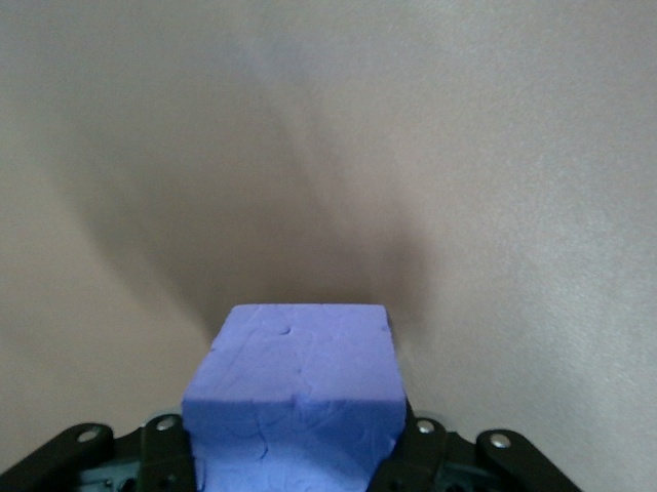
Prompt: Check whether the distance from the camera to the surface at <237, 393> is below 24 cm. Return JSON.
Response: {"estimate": true}

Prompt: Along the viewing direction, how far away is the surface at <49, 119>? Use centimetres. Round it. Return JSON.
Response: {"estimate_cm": 17}

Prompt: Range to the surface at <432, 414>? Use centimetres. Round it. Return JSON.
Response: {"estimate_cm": 17}

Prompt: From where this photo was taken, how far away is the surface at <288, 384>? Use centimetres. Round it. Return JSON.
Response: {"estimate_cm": 11}

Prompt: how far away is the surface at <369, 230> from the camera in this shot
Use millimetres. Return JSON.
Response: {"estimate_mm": 155}

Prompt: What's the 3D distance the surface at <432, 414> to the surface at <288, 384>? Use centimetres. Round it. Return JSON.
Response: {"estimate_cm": 9}

